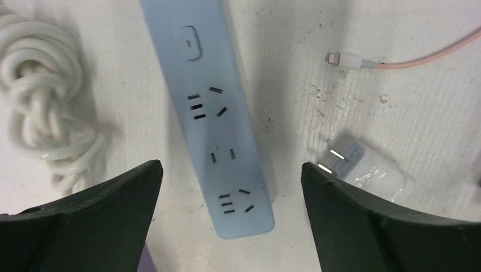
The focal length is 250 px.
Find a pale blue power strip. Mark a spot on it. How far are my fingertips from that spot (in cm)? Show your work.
Where the fingertips would meet: at (230, 166), depth ≈ 14.9 cm
Pale blue power strip: at (186, 22), depth ≈ 13.7 cm
Forward = object depth - fingertip depth = 13.7 - 14.9 = -1.2 cm
Right of the fingertips ≈ -2.5 cm
Down from the fingertips ≈ -8.2 cm
Total distance = sqrt(forward^2 + right^2 + down^2) = sqrt((-1.2)^2 + (-2.5)^2 + (-8.2)^2) = 8.7 cm
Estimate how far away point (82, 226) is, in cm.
7.6
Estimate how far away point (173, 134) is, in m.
0.19
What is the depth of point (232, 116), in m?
0.15
